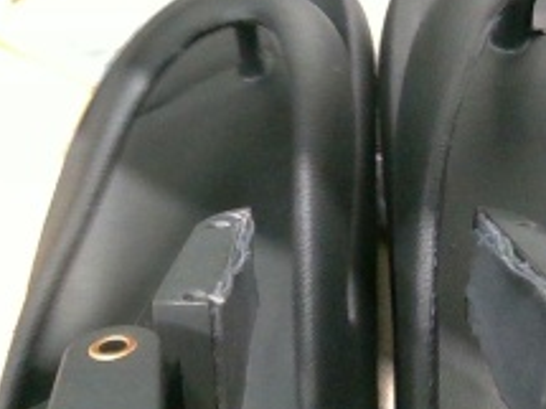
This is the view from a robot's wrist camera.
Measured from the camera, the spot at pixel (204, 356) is 7.2 centimetres away.
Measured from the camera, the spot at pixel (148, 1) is 29.9 centimetres away.
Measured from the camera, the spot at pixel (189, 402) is 7.2 centimetres away.
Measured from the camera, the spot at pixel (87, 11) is 30.5 centimetres away.
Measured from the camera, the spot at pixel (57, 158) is 24.7 centimetres away.
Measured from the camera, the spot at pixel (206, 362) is 7.2 centimetres away.
